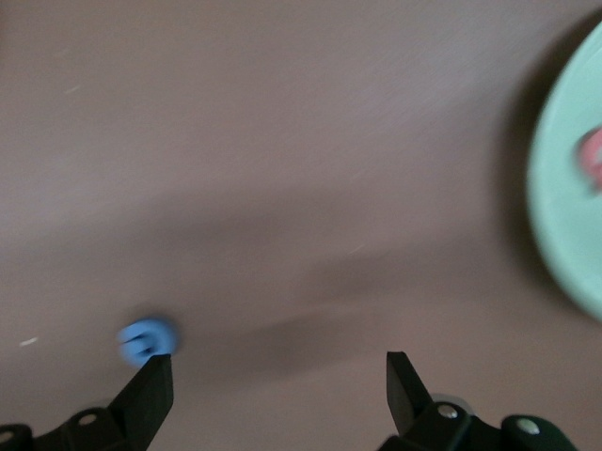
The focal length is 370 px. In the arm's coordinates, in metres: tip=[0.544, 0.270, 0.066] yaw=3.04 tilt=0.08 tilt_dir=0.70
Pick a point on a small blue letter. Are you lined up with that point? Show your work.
Small blue letter: at (146, 340)
Going straight down, the gripper lands at: (291, 301)
Error right in the image ≈ -0.093 m
Error up in the image ≈ -0.025 m
Image right, in the arm's axes = (cos(yaw), sin(yaw)) = (cos(3.04), sin(3.04)) = (-0.995, 0.101)
Image up, in the arm's axes = (-sin(yaw), cos(yaw)) = (-0.101, -0.995)
Move = error right × image right + error up × image up = -0.093 × (-0.995, 0.101) + (-0.025) × (-0.101, -0.995) = (0.095, 0.015) m
Target = tip + move = (0.544, 0.270) + (0.095, 0.015) = (0.639, 0.285) m
Distance to move = √(0.095² + 0.015²) = 0.096 m
Lined up (within 0.02 m)? 0.096 ≥ 0.02, so no
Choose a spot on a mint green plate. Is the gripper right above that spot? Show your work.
Mint green plate: at (564, 216)
Going straight down, the gripper lands at: (291, 301)
Error right in the image ≈ 0.159 m
Error up in the image ≈ 0.055 m
Image right, in the arm's axes = (cos(yaw), sin(yaw)) = (cos(3.04), sin(3.04)) = (-0.995, 0.101)
Image up, in the arm's axes = (-sin(yaw), cos(yaw)) = (-0.101, -0.995)
Move = error right × image right + error up × image up = 0.159 × (-0.995, 0.101) + 0.055 × (-0.101, -0.995) = (-0.164, -0.039) m
Target = tip + move = (0.544, 0.270) + (-0.164, -0.039) = (0.380, 0.231) m
Distance to move = √((-0.164)² + (-0.039)²) = 0.169 m
Lined up (within 0.02 m)? 0.169 ≥ 0.02, so no
